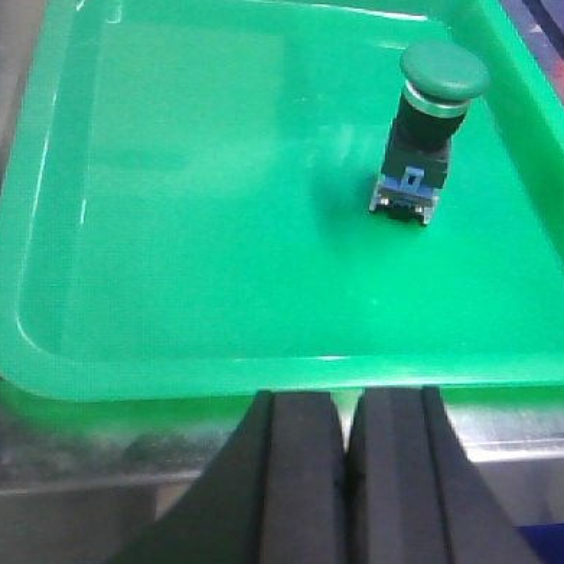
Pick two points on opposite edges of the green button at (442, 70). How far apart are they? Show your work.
Physical size ≈ 3.6 cm
Opposite edges: (402, 65), (487, 76)
Apparent size = √((487 − 402)² + (76 − 65)²) = 86 px
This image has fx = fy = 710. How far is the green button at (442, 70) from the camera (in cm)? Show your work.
Distance = focal length × physical size / apparent size = 710 × 3.6 / 86 = 29.7 cm
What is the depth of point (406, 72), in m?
0.287
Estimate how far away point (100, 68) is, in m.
0.370
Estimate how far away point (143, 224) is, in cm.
30.3
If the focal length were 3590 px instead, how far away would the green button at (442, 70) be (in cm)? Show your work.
Distance = focal length × physical size / apparent size = 3590 × 3.6 / 86 = 150.3 cm
